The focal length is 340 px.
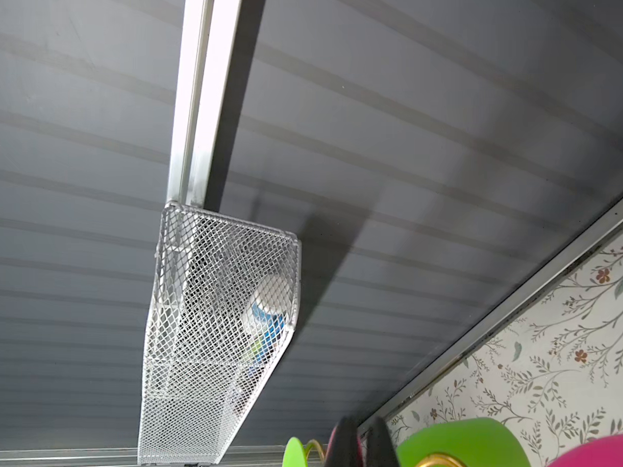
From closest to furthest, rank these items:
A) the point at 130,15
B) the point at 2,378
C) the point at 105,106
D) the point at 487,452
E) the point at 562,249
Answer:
the point at 487,452
the point at 130,15
the point at 105,106
the point at 562,249
the point at 2,378

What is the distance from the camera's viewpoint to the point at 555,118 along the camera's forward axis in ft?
0.971

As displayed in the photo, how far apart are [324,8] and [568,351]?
435 millimetres

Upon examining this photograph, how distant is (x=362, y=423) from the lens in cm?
86.9

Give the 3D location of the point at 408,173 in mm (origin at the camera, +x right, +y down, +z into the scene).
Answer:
(100, -57, 339)

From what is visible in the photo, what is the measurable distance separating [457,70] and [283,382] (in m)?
0.591

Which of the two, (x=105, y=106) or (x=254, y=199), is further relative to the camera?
(x=254, y=199)

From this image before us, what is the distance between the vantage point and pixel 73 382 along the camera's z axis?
612 millimetres

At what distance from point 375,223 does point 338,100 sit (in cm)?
14.4

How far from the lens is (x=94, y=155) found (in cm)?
32.1

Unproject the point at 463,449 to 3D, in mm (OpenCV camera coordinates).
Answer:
(110, 146, 231)

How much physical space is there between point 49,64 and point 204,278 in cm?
17.6

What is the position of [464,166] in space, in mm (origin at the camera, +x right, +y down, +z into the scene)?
(157, -64, 333)

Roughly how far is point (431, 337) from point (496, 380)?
0.135 m

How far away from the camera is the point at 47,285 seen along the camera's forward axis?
1.437ft

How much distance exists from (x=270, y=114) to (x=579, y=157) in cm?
31.8

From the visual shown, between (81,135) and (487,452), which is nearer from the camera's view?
(487,452)

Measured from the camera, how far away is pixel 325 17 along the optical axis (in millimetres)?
247

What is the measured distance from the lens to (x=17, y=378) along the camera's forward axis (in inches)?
23.23

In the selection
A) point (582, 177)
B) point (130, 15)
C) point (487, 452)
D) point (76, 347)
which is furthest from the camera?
point (76, 347)

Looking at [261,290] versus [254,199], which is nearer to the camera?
[261,290]

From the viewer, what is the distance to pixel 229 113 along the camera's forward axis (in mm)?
296

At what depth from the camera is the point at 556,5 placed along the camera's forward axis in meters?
0.235
